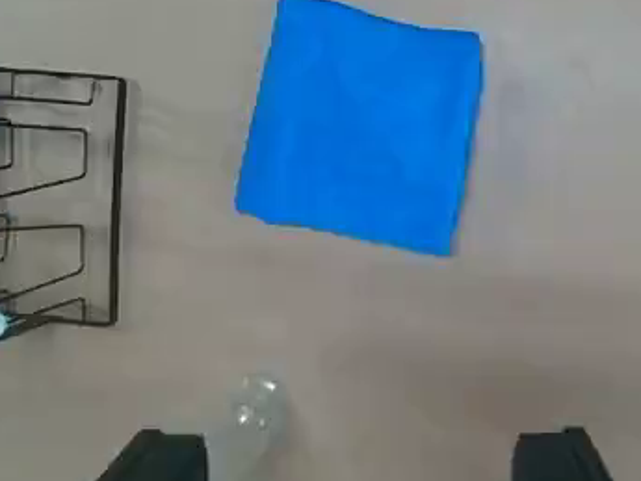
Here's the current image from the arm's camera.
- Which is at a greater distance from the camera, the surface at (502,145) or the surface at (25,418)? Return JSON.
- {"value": "surface at (25,418)"}
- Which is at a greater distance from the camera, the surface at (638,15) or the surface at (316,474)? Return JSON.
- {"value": "surface at (316,474)"}
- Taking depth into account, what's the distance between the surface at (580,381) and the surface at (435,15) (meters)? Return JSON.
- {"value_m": 0.335}
